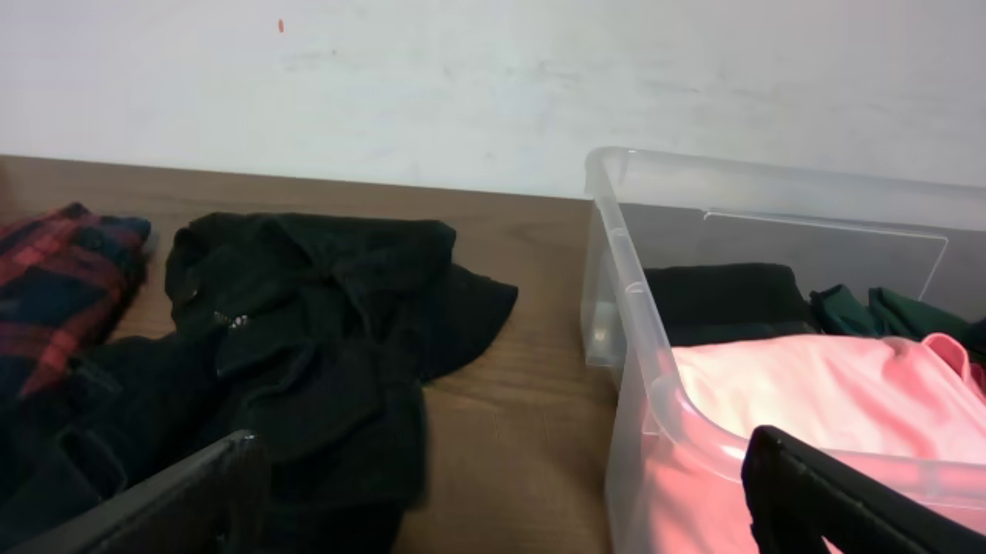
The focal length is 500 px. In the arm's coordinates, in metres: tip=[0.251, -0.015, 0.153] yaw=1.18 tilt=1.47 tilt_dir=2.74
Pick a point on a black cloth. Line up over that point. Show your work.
Black cloth: at (330, 313)
Where the gripper would land: below the image
Gap right in the image ≈ -0.085 m
Gap up in the image ≈ 0.172 m
Image right, in the arm's axes = (cos(yaw), sin(yaw)) = (cos(1.18), sin(1.18)) = (0.381, 0.925)
Image up, in the arm's axes = (-sin(yaw), cos(yaw)) = (-0.925, 0.381)
Move = gap right × image right + gap up × image up = -0.085 × (0.381, 0.925) + 0.172 × (-0.925, 0.381) = (-0.191, -0.013) m
New position = tip + move = (0.251, -0.015) + (-0.191, -0.013) = (0.060, -0.028) m
Distance to move = √((-0.191)² + (-0.013)²) = 0.191 m
Lined up before moving (within 0.02 m)? 0.191 ≥ 0.02, so no
